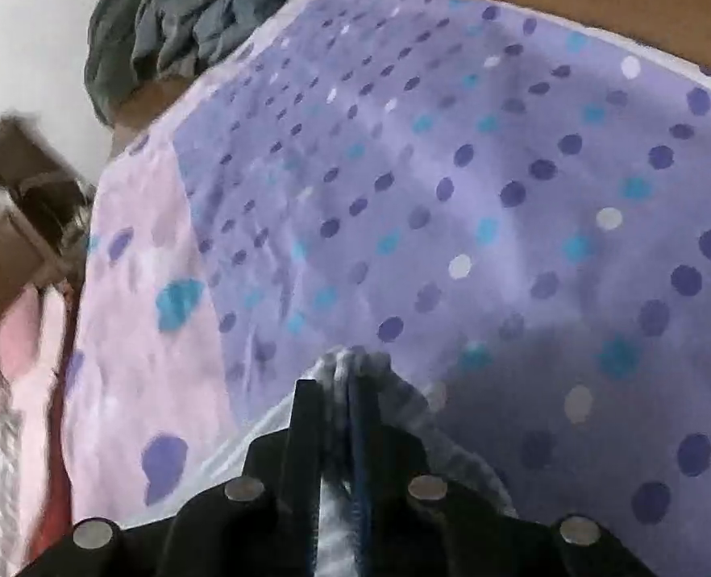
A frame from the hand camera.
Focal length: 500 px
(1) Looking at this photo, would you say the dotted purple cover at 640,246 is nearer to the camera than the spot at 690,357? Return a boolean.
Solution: False
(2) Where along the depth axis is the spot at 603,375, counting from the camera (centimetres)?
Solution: About 16.5 centimetres.
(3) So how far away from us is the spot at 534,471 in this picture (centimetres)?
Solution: 16.0 centimetres from the camera.
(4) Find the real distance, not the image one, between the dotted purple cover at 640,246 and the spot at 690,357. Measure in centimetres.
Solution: I'd say 5.4 centimetres.
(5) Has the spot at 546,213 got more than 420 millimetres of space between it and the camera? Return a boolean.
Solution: False
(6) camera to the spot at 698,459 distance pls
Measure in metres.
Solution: The camera is 0.129 metres from the spot at 698,459.
